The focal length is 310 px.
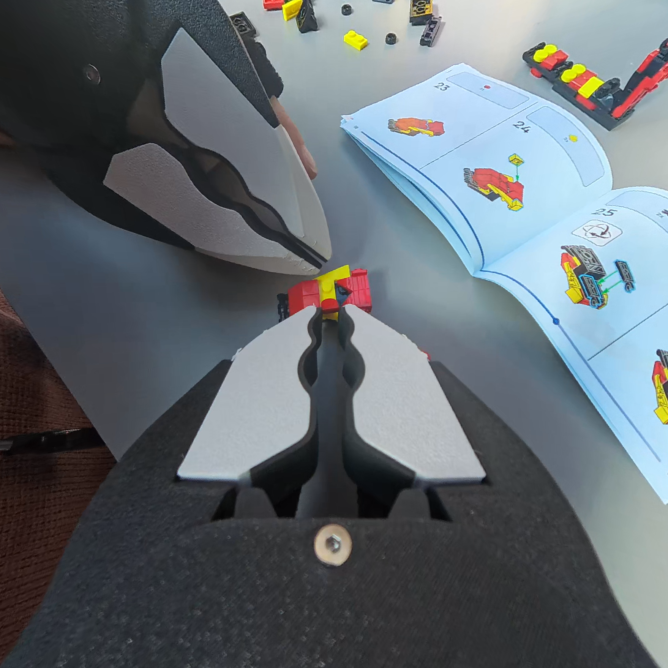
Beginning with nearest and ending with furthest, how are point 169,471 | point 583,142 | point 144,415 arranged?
point 169,471
point 144,415
point 583,142

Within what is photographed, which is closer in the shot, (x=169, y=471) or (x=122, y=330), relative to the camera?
(x=169, y=471)

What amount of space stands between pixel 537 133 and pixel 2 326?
0.313 meters

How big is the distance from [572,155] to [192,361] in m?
0.234

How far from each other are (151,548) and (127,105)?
14.1 cm

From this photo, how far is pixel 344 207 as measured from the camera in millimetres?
184

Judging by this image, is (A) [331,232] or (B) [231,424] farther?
(A) [331,232]

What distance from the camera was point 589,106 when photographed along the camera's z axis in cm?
19.6

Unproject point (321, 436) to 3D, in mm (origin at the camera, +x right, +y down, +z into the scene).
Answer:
(-6, 49, 145)

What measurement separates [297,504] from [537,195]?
0.650 ft

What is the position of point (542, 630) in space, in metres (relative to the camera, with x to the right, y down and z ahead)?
(0.028, 0.040, 0.042)

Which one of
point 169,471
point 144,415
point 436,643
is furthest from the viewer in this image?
point 144,415

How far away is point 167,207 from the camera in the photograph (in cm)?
12.5

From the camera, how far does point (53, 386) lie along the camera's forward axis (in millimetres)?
179

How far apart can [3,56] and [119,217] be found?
54 millimetres

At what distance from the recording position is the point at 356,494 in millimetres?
137

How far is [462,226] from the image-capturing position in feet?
0.514

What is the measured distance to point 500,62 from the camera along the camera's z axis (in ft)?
0.710

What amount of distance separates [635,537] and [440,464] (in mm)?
134

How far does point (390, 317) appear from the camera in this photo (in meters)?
0.162

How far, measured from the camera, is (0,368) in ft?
0.518

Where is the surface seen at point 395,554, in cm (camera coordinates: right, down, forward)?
(1.0, 3.5, 4.8)

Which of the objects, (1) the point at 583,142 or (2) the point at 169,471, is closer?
(2) the point at 169,471
